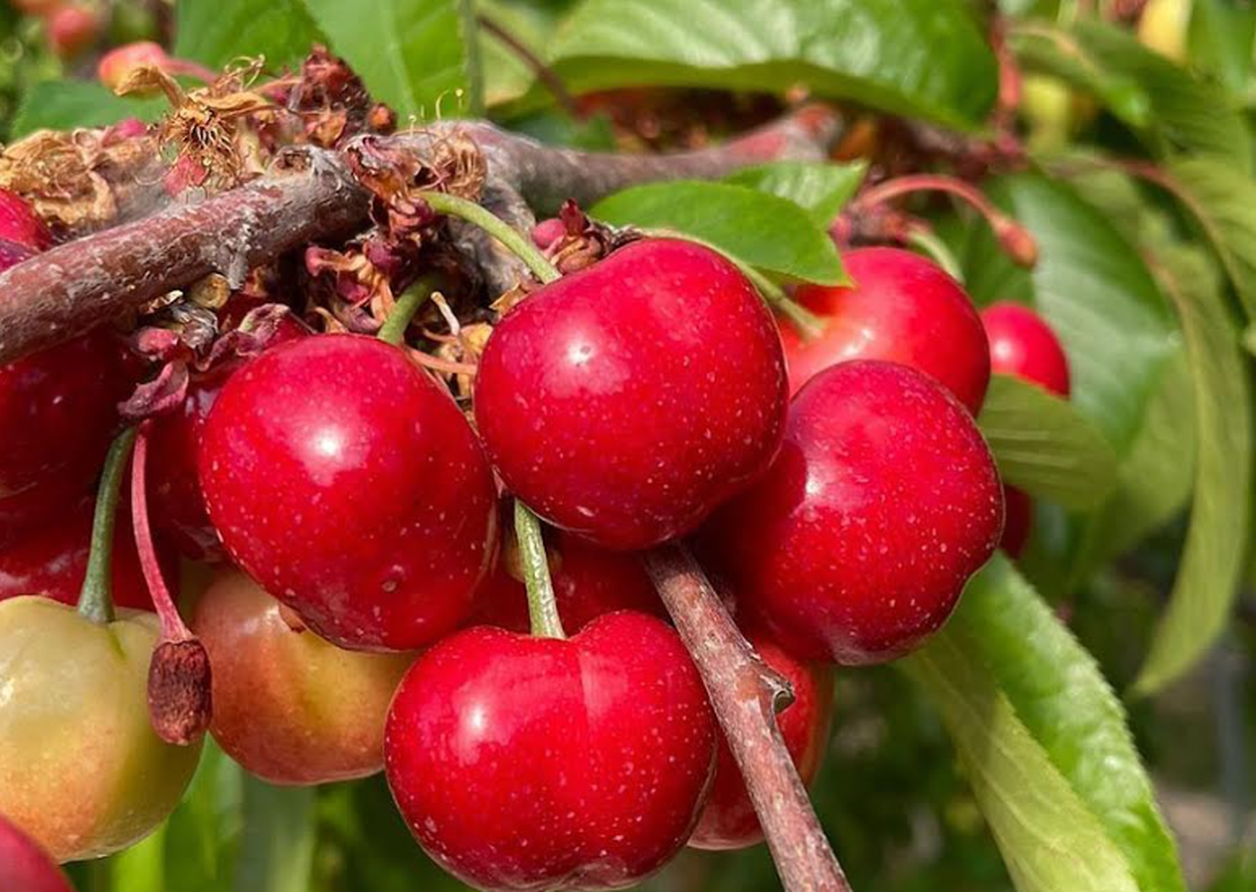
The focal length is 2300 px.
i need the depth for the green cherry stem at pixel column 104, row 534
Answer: 0.161 m
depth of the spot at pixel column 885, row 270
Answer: 0.197 m
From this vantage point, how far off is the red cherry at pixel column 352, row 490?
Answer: 0.152 m
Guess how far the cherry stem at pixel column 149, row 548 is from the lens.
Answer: 0.158 m
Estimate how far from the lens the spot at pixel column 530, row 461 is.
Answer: 0.153 m
